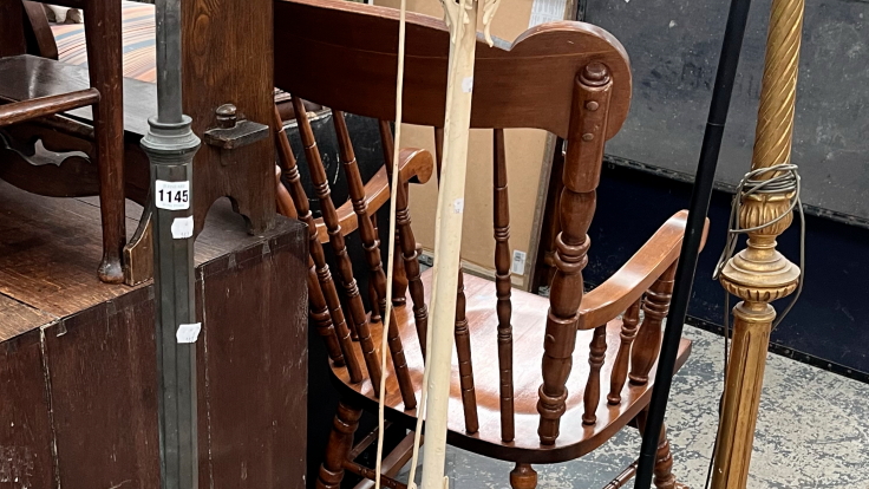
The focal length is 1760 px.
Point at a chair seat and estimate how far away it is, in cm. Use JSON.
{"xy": [523, 378], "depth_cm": 244.2}
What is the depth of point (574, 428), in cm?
232.7
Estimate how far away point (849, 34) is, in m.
2.995
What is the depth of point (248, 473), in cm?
204.3
